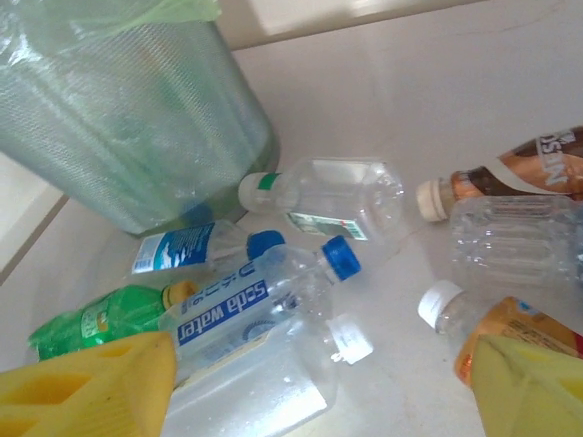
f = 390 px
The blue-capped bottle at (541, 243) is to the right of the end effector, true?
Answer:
yes
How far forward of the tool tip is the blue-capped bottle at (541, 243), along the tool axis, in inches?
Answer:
approximately 4.7in
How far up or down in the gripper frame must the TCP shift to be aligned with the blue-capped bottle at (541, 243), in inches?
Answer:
1.6in down
